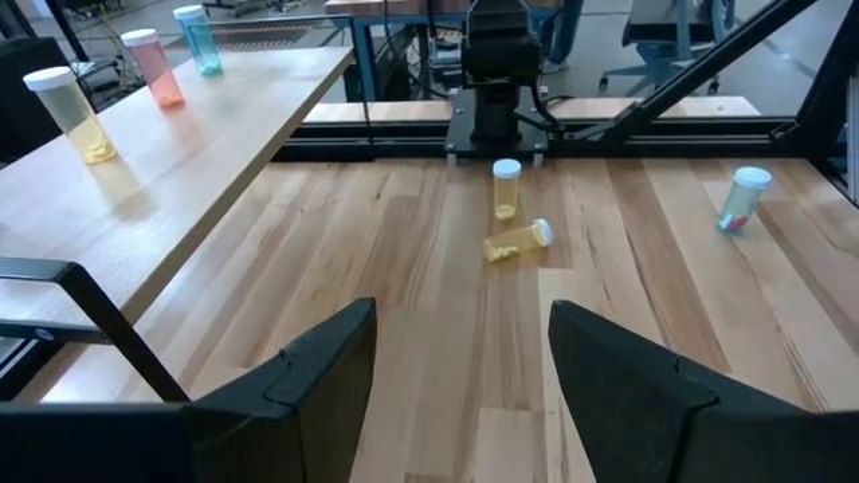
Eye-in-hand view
Would a person carrying the cap at <51, 78> over to the yellow bottle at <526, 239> have to move it toward the right or the left side of the photo? Right
To get the cap at <51, 78> onto the yellow bottle, is the required image direction down or up? Down
To reach the yellow bottle, which is stationary, would the cap at <51, 78> move closer to the camera or farther from the camera? Farther
